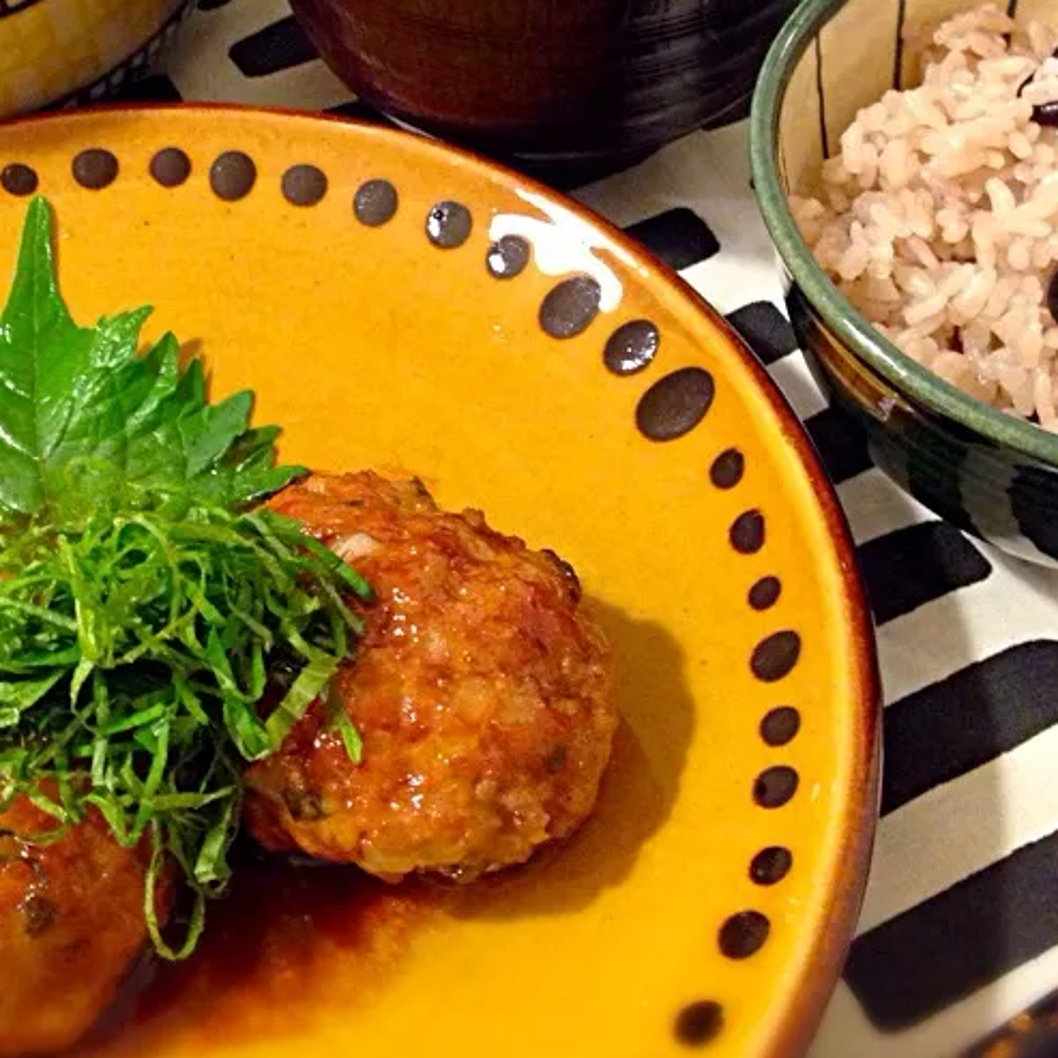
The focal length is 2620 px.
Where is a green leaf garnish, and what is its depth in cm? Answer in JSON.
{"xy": [71, 584], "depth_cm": 34.3}
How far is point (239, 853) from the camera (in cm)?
35.0
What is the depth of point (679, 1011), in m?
0.319
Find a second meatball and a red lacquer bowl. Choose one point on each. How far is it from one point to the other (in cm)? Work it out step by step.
Second meatball: at (441, 696), depth ≈ 33.4 cm
Red lacquer bowl: at (554, 31), depth ≈ 38.6 cm
Offset across the image ≈ 9.3 cm
Depth offset = 38.6 - 33.4 = 5.2 cm
Straight-line distance = sqrt(offset across the image^2 + depth offset^2) = sqrt(9.3^2 + 5.2^2) = 10.7 cm
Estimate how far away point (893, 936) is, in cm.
33.7
